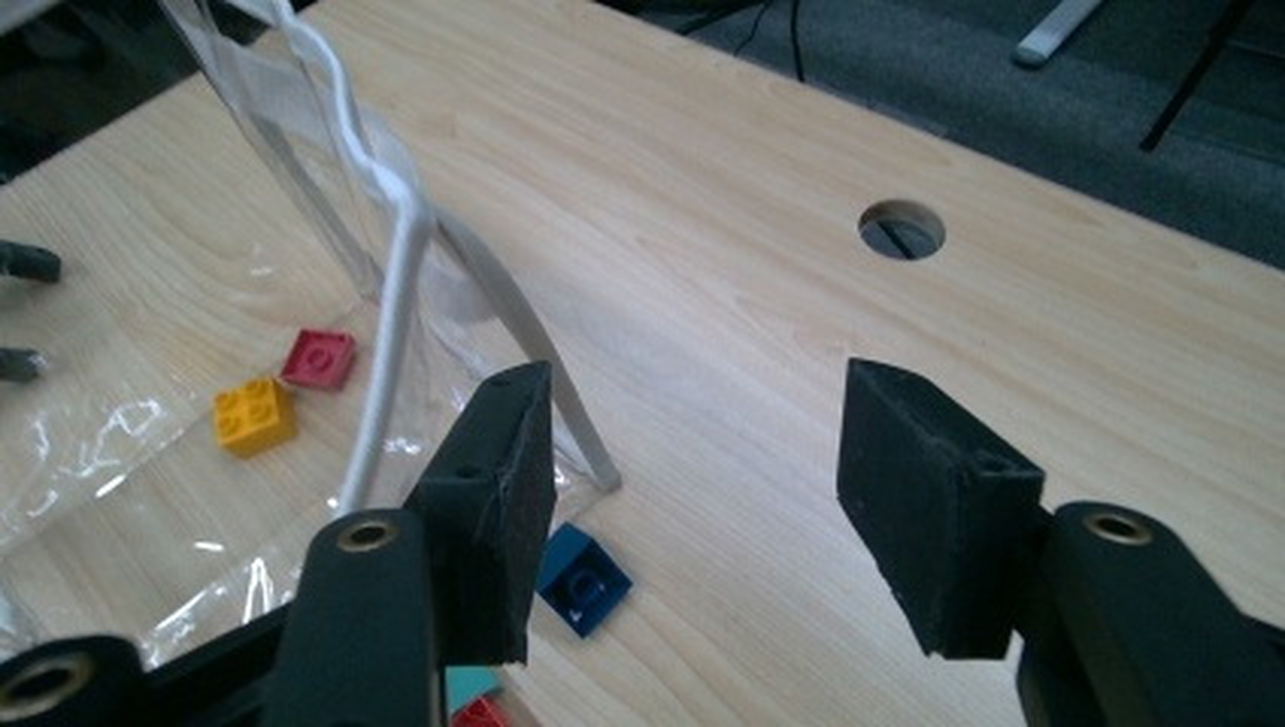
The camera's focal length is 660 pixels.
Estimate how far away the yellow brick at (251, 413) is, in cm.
35.5
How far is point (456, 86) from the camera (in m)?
0.51
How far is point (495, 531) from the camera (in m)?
0.07
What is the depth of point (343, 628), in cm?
5.3
